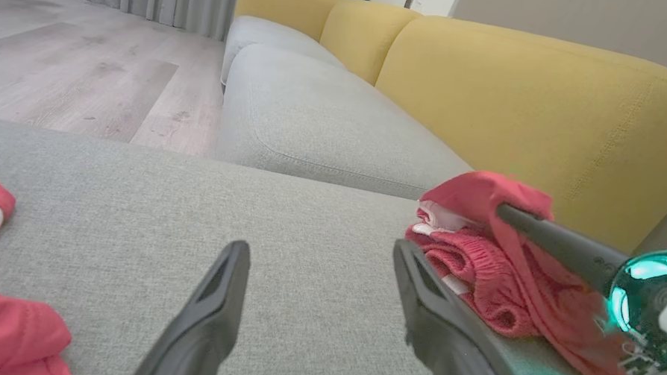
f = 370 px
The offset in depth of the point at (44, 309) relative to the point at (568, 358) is -11.0 centimeters.
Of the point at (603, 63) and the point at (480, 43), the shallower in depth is the point at (603, 63).
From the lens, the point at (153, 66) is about 192.4 centimeters away.
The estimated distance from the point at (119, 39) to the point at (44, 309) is 253.8 centimeters.
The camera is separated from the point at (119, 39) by 219.2 centimeters.
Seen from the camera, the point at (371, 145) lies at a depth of 69.7 centimeters.
